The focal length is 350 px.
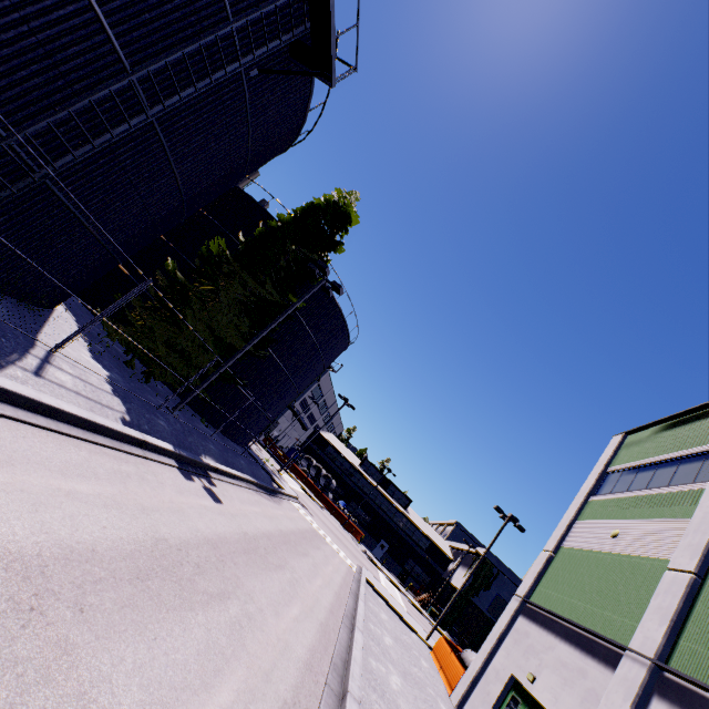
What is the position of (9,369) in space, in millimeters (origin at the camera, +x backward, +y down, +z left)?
(-7258, 306, 7065)

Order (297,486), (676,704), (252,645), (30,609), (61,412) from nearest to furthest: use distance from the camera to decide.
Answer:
(30,609), (252,645), (61,412), (676,704), (297,486)

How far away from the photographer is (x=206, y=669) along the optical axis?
4746mm

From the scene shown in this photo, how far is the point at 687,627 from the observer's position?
8648 millimetres

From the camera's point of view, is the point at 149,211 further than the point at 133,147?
Yes

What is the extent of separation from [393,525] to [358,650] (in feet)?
167

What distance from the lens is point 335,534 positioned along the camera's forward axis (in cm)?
3344

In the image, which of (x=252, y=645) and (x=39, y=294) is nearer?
(x=252, y=645)

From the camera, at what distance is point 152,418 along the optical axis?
12672 millimetres

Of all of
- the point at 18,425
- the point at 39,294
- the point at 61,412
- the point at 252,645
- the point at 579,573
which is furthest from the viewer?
the point at 579,573

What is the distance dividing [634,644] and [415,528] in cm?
5106

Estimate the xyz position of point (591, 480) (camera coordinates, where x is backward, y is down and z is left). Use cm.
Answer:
(-1812, 643, -1209)

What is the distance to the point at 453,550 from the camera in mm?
63469

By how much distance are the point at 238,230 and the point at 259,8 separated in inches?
578

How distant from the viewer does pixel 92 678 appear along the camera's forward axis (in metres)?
3.38

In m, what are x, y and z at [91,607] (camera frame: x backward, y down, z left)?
(-4.04, 2.88, 2.99)

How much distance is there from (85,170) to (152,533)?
9.11 m

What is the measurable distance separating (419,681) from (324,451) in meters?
48.8

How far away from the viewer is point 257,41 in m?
10.3

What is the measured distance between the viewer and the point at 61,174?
29.0ft

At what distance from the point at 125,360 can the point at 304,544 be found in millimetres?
12432

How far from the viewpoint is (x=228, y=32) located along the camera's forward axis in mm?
9547

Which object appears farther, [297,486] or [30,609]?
[297,486]
